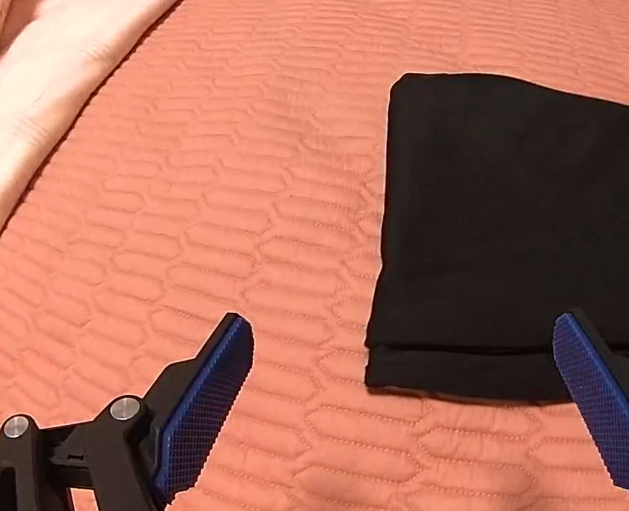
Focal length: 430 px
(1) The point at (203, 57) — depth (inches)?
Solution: 19.1 inches
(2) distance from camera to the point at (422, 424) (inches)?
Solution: 9.3 inches
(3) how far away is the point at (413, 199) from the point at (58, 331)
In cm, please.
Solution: 30.7 centimeters
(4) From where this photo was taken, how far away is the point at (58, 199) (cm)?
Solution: 39.7 centimeters
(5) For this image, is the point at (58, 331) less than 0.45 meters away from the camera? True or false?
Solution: true
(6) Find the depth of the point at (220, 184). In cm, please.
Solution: 36.3 centimeters
